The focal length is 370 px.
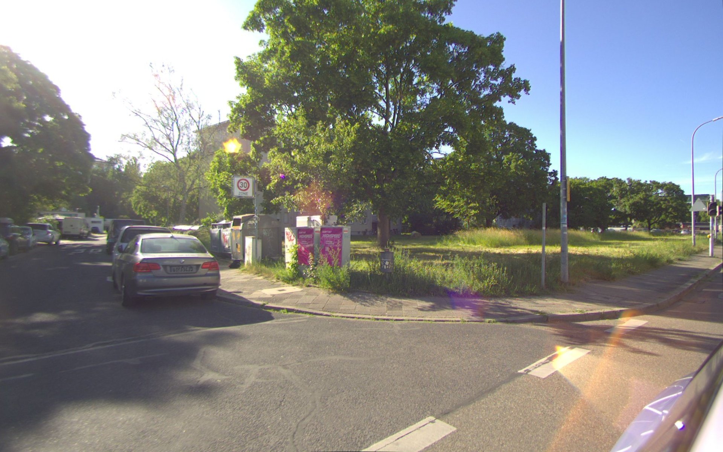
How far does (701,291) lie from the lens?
984 centimetres

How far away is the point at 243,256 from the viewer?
12589 millimetres

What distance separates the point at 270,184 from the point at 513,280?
9973 millimetres

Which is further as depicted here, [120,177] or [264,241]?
[120,177]

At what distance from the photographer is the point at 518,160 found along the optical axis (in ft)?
149

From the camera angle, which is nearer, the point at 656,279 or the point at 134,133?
the point at 656,279

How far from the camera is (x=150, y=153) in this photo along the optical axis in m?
35.8

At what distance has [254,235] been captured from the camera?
12436 mm

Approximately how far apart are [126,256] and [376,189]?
450 inches

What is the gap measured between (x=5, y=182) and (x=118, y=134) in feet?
28.2

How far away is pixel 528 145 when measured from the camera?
50.9 metres

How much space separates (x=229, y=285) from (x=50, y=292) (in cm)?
392

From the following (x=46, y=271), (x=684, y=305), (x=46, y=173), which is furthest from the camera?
(x=46, y=173)

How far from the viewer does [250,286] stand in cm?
922

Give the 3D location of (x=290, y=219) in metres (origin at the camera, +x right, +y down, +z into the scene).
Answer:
(-8.47, -0.26, 48.14)

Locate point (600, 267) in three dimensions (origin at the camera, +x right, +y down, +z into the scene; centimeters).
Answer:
(713, 129, 1093)

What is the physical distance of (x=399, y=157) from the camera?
13.5 metres

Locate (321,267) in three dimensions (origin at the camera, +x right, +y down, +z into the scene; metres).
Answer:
(-0.77, 0.98, 8.19)

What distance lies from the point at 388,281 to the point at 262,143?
9897 mm

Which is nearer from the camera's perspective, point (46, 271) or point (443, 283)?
point (443, 283)

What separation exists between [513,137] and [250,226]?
1877 inches

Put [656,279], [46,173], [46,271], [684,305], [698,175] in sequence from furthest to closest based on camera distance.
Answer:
[46,173]
[698,175]
[46,271]
[656,279]
[684,305]

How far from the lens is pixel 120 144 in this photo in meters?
32.0
